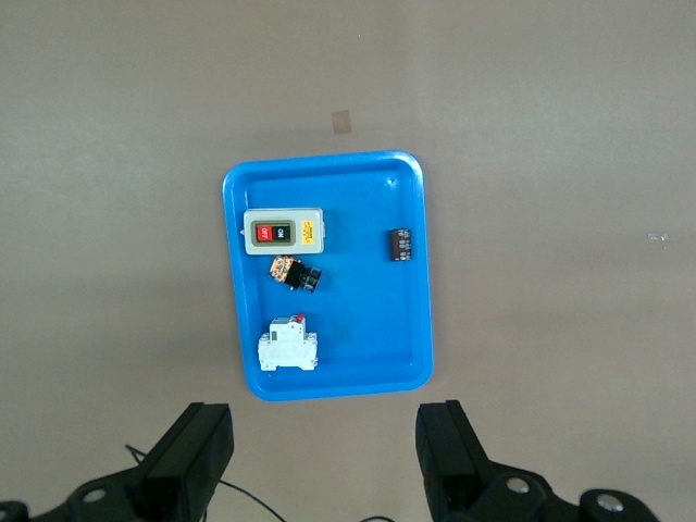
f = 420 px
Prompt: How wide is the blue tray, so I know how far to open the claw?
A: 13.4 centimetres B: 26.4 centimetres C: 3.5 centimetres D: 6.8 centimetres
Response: B

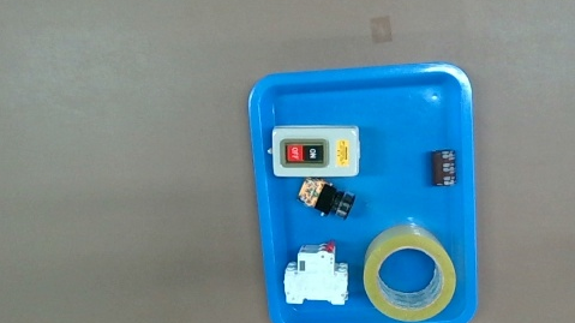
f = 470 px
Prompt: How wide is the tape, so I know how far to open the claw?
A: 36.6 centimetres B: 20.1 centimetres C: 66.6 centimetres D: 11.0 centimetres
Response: D

